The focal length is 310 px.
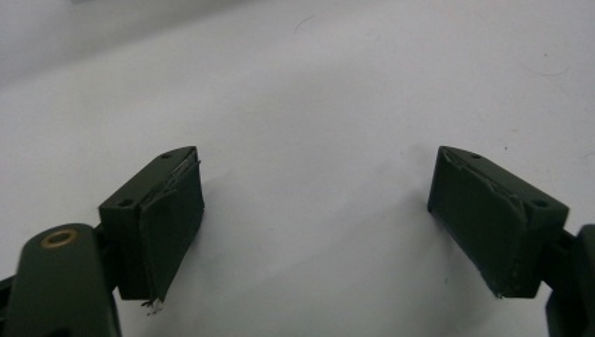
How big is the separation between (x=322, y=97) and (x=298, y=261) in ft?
0.220

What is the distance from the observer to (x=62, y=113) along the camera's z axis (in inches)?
4.87

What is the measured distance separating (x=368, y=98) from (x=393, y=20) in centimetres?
5.0

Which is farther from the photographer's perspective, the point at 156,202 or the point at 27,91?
the point at 27,91

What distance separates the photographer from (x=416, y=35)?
0.143 metres

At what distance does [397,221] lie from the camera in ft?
0.344

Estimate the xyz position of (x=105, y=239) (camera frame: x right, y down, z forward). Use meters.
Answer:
(-0.039, 0.014, 0.062)

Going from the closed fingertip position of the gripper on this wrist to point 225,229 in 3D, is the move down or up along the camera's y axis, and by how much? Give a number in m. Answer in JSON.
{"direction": "down", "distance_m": 0.025}

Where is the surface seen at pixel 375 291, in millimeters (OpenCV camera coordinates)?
(24, 38, 95)

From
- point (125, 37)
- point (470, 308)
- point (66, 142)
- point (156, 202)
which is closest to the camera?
point (156, 202)

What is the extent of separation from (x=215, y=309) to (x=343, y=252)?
44 mm

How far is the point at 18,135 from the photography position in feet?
0.391

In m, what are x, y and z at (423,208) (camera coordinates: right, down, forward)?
(0.044, 0.014, 0.107)

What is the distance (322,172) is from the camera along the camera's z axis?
0.113 metres

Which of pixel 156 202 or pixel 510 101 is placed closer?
pixel 156 202

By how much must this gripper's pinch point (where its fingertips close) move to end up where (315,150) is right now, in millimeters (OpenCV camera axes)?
(2, -2, 9)

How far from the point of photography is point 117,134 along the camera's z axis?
0.119 metres

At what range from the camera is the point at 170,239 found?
73 mm

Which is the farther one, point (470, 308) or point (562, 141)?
point (562, 141)

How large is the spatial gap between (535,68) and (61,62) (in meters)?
0.212

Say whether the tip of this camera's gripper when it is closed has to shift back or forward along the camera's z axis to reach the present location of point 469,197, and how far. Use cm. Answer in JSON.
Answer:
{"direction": "back", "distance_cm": 2.6}

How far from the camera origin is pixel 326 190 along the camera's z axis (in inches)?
4.32

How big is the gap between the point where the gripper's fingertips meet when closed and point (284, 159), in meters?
0.012

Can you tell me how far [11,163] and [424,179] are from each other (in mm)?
154

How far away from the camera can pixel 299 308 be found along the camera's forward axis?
0.093 metres

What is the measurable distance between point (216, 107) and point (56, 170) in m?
0.064

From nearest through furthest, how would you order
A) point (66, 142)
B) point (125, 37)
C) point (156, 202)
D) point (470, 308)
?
point (156, 202)
point (470, 308)
point (66, 142)
point (125, 37)
